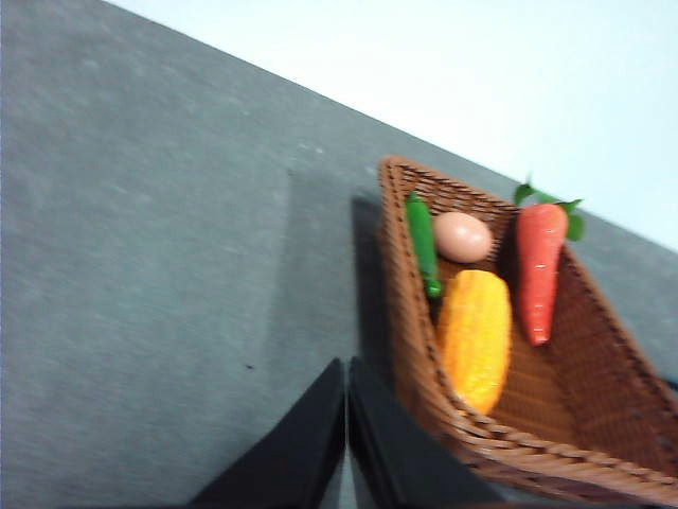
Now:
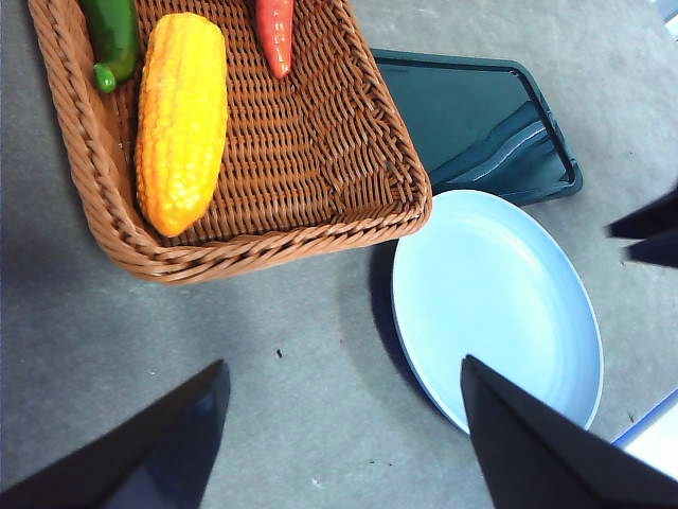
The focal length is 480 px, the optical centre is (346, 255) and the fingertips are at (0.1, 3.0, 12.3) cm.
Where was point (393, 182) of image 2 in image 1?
[670, 454]
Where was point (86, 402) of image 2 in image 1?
out of view
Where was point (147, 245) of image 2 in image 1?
[462, 402]
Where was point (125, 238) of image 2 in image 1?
[443, 390]
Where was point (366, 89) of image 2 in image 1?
[628, 365]
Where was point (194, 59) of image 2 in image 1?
[493, 297]
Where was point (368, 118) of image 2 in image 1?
[633, 389]
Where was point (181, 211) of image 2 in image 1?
[476, 398]
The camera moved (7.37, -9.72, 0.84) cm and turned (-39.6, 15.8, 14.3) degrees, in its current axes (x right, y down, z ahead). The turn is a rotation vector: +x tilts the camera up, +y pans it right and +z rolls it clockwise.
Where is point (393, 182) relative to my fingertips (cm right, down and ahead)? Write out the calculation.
Match in image 1: (670, 454)
Lens distortion: small
Without the rotation = (670, 454) rotated by (39.6, -15.8, -14.3) degrees = (498, 43)
Disparity in y = 43 − 182 = -139 px
Pixels from centre = 43 − 255 = -212 px
Depth = (focal length × move down − pixels from centre × move ahead) / disparity = (480 × (-9.72) − (-212) × 0.84) / (-139) = (-4665.6 − (-178.08)) / (-139) = -4487.52 / (-139) = 32.3 cm
Right of the camera = (x − centre x) × depth / focal length = (393 − 346) × 32.3 / 480 = 3.2 cm
Down from the camera = (y − centre y) × depth / focal length = (182 − 255) × 32.3 / 480 = -4.9 cm
Offset = (right, down, depth) − fingertips = (3.2, -4.9, 32.3) − (0.1, 3.0, 12.3) = (3.1, -7.9, 20.0) cm
If I closed now, would that point be between the fingertips? no
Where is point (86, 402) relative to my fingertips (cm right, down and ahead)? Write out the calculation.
Match in image 1: out of view, so can't triangulate
Estimated depth ≈ 24.0 cm
Right of the camera = (x − centre x) × depth / focal length = (86 − 346) × 24.0 / 480 = -13.0 cm
Down from the camera = (y − centre y) × depth / focal length = (402 − 255) × 24.0 / 480 = 7.3 cm
Offset = (right, down, depth) − fingertips = (-13.0, 7.3, 24.0) − (0.1, 3.0, 12.3) = (-13.1, 4.3, 11.7) cm
If I closed now, would that point be between the fingertips? no
